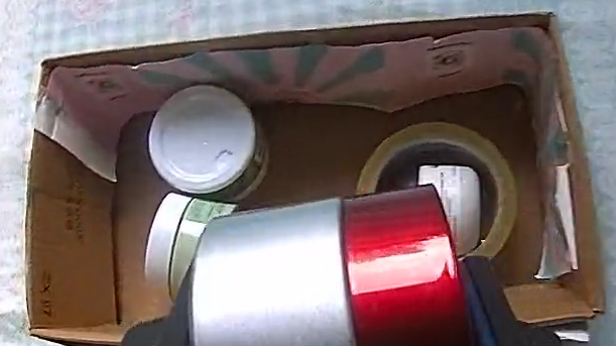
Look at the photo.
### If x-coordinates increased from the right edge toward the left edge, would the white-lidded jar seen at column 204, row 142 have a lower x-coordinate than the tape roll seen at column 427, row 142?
No.

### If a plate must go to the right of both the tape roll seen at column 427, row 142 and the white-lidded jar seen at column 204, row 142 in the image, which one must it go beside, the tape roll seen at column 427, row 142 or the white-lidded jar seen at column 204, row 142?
The tape roll.

